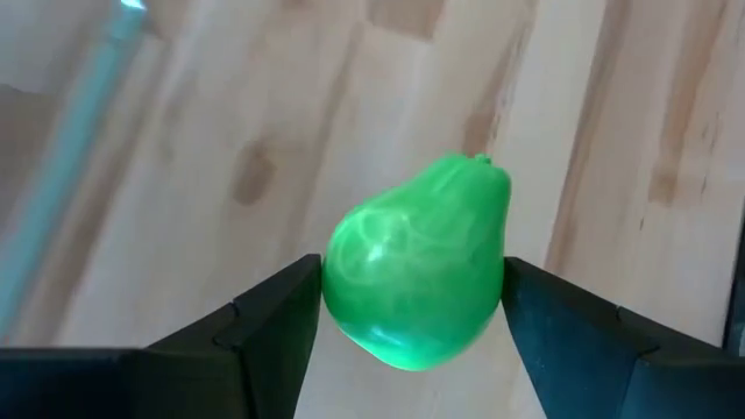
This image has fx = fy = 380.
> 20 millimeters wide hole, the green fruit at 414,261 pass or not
No.
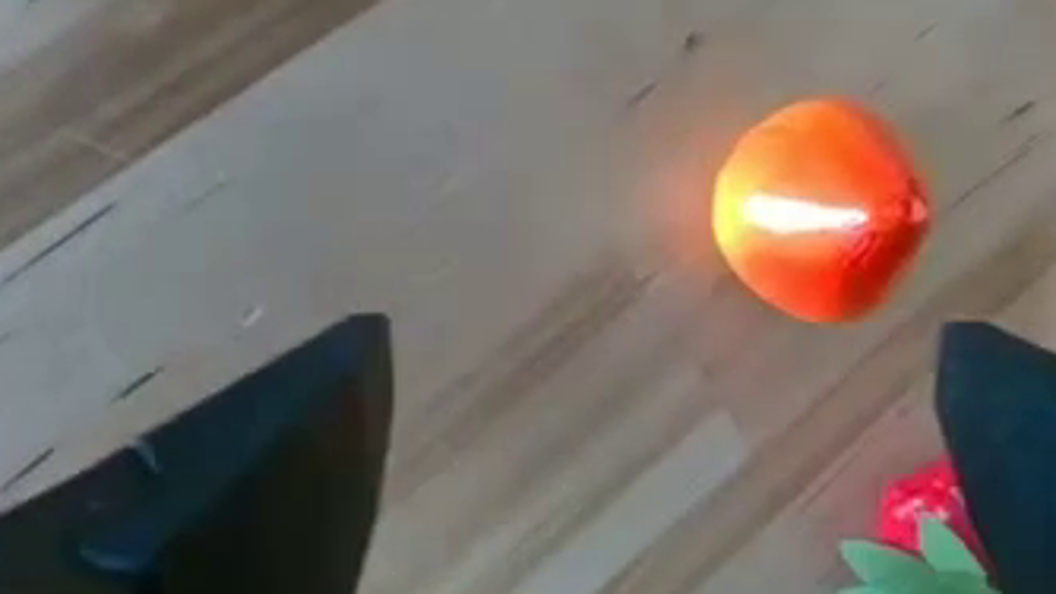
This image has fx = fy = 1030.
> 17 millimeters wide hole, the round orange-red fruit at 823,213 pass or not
No.
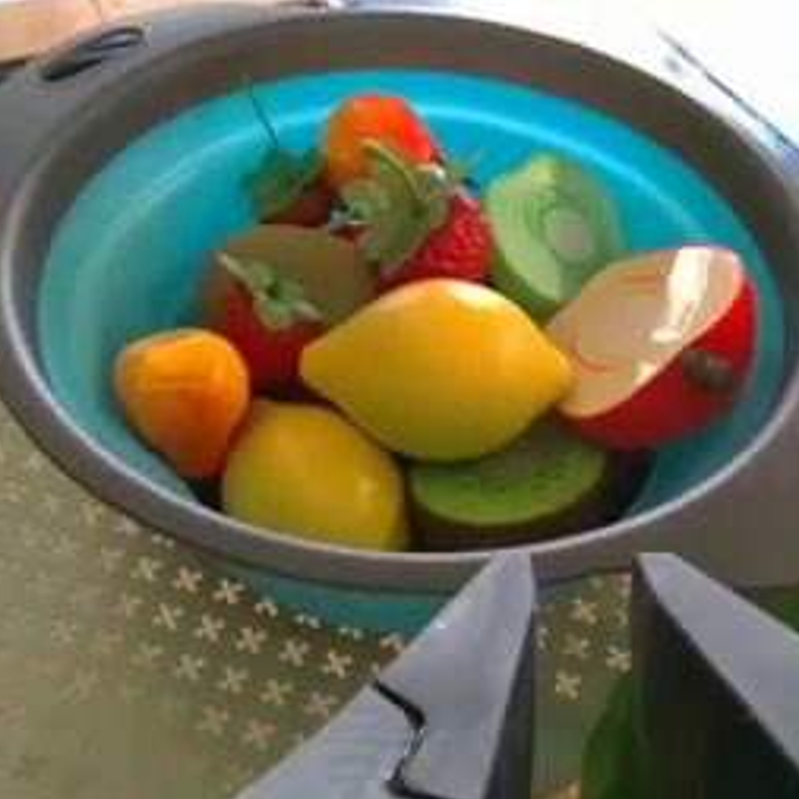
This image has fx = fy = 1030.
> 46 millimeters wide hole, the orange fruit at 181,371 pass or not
Yes.
